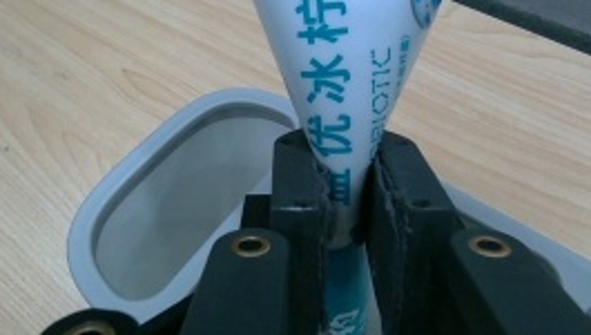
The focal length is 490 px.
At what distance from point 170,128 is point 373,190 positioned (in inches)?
2.90

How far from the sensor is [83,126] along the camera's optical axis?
0.281 m

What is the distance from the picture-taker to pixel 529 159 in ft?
0.899

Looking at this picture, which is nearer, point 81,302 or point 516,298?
point 516,298

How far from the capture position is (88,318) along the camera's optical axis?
0.062 m

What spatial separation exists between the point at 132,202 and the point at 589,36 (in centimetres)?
132.0

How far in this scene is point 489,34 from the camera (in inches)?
12.89

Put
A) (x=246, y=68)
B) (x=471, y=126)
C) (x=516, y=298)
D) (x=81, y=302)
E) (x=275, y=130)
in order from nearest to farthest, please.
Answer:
1. (x=516, y=298)
2. (x=275, y=130)
3. (x=81, y=302)
4. (x=471, y=126)
5. (x=246, y=68)

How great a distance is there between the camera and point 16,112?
0.285m

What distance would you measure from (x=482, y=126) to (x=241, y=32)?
0.546ft

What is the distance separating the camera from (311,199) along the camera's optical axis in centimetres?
7.7

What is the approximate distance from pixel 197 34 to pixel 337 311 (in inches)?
10.38

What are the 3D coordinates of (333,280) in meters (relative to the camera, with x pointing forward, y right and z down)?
(0.097, 0.007, 0.022)

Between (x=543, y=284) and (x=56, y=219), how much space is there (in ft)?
0.792

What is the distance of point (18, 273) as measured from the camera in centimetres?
23.4

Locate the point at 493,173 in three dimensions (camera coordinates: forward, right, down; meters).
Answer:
(0.269, 0.111, 0.003)

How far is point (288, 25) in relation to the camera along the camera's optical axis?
7.5 centimetres

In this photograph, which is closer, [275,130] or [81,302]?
[275,130]

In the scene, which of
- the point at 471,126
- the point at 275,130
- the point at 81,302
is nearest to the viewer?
the point at 275,130

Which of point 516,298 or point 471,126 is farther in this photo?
point 471,126

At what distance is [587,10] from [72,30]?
4.289 ft

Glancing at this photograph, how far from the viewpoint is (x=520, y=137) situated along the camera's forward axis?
28.2cm

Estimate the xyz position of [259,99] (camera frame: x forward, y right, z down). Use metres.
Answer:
(0.148, -0.011, -0.021)
